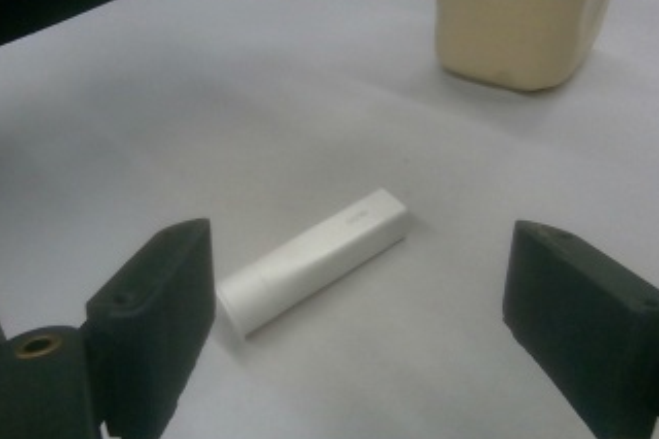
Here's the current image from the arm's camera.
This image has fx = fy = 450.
**Judging by the image, how wide do you think the white tube is?**
2.3 centimetres.

